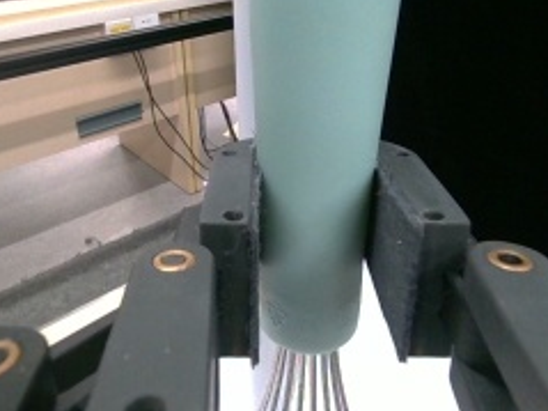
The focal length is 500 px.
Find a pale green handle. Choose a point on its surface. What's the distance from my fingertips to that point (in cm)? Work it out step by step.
Where the fingertips would meet: at (301, 187), depth ≈ 11.4 cm
Pale green handle: at (324, 97), depth ≈ 8.6 cm
Ahead = object depth - fingertip depth = 8.6 - 11.4 = -2.8 cm
Right of the fingertips ≈ 0.2 cm
Down from the fingertips ≈ -1.7 cm
Straight-line distance = √(ahead² + right² + down²) = √((-2.8)² + 0.2² + (-1.7)²) = 3.3 cm
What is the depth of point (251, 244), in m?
0.08
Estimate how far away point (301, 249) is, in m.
0.10
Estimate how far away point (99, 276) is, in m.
1.47
